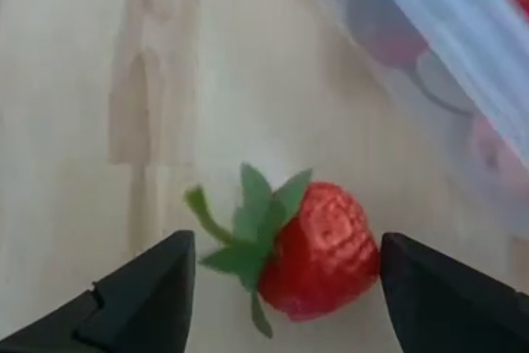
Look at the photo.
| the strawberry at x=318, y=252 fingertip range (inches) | 0.5 |
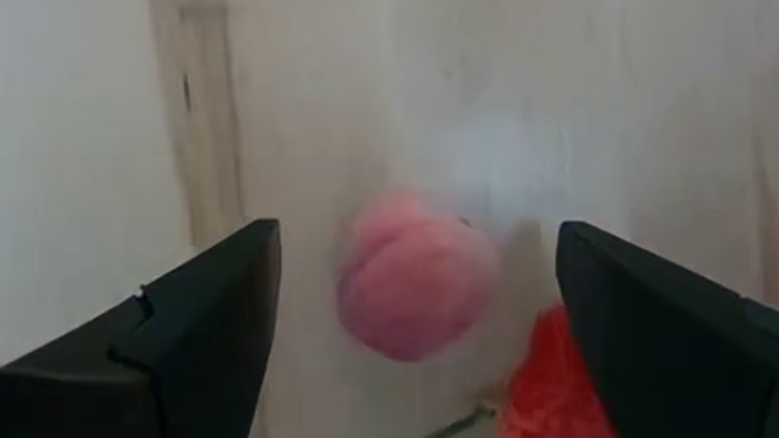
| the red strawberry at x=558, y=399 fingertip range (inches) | 1.3 |
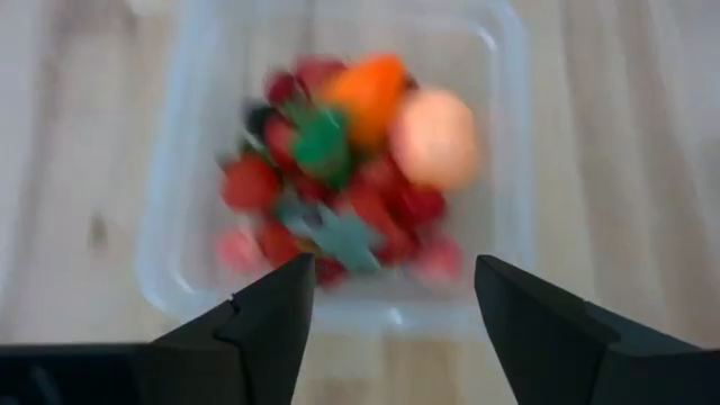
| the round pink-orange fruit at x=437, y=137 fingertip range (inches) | 3.2 |
